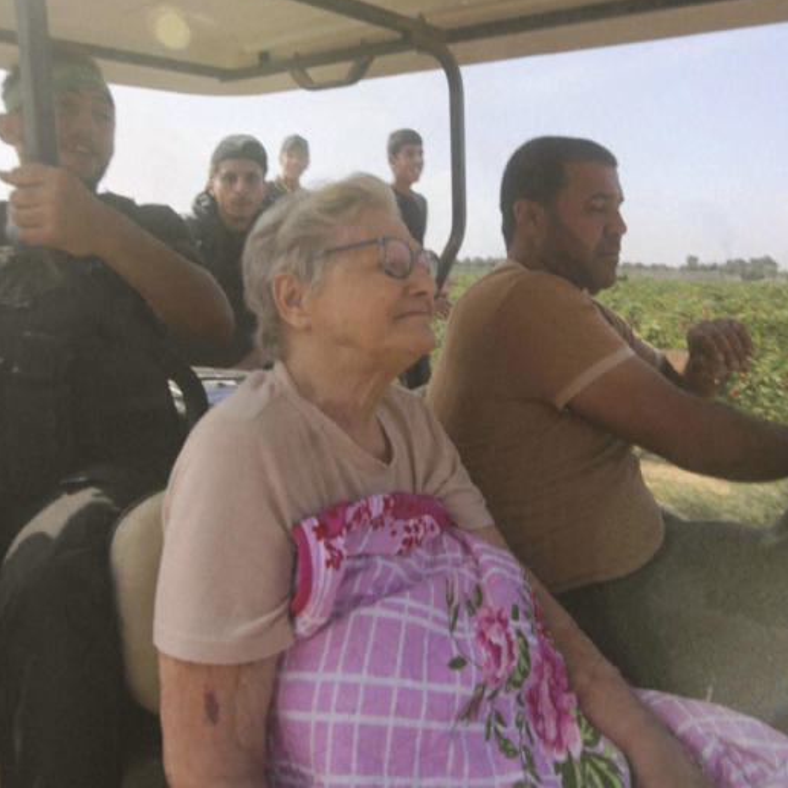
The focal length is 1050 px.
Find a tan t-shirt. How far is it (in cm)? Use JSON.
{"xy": [268, 501], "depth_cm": 114.6}
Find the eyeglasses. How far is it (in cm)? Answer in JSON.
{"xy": [391, 255], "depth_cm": 134.1}
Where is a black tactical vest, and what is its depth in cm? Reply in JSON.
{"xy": [38, 364], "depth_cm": 155.6}
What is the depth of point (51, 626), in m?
1.27
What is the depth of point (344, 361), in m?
1.32
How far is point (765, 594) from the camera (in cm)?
158.2
